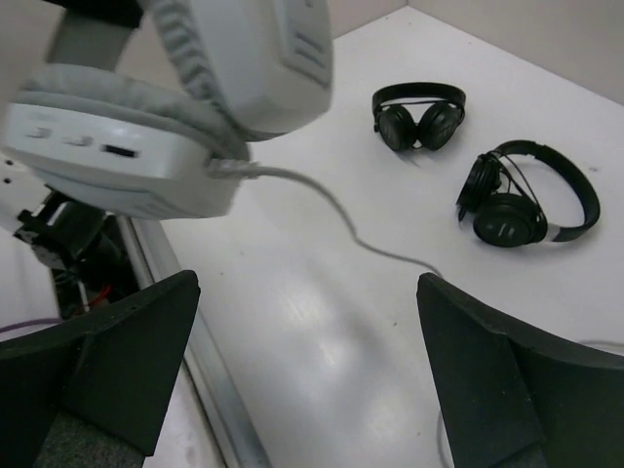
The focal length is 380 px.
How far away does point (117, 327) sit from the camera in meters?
0.092

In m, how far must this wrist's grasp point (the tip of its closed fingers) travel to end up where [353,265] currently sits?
0.349

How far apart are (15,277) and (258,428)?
1.472 ft

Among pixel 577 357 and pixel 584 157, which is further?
pixel 584 157

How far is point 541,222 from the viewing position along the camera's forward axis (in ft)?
1.413

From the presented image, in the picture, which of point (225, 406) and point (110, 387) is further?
point (225, 406)

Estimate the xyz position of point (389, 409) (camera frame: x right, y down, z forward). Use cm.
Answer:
(7.0, 18.2, 38.7)

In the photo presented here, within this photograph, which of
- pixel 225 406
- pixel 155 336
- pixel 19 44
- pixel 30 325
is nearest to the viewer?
pixel 155 336

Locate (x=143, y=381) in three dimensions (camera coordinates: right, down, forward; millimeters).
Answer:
(-49, 42, 105)

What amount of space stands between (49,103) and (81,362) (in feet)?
0.421

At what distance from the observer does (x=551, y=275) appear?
17.49 inches

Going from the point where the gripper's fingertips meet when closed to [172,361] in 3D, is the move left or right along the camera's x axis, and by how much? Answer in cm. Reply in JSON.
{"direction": "left", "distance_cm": 4.3}

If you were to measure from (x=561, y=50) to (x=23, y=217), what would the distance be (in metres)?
0.798

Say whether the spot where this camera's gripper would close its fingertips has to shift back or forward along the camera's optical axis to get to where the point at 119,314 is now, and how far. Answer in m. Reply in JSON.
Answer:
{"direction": "back", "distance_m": 0.052}

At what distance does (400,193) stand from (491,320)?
0.469m

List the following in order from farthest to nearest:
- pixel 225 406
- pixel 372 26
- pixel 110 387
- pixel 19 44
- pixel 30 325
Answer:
1. pixel 372 26
2. pixel 19 44
3. pixel 30 325
4. pixel 225 406
5. pixel 110 387

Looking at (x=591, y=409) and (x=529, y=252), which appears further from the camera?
(x=529, y=252)

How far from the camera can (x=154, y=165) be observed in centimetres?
14.9

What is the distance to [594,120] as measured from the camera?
1.892ft

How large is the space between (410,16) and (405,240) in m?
0.605

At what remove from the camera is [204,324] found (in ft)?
1.564

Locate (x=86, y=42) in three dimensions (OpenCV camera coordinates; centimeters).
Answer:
(-16.8, -13.5, 27.1)

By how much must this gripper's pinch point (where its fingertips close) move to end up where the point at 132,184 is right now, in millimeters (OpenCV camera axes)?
(-71, -38, 6)

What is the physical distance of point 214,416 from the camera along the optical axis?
0.409 metres

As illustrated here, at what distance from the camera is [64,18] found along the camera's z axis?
0.266m

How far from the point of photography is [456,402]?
0.107 meters

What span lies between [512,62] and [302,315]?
0.596m
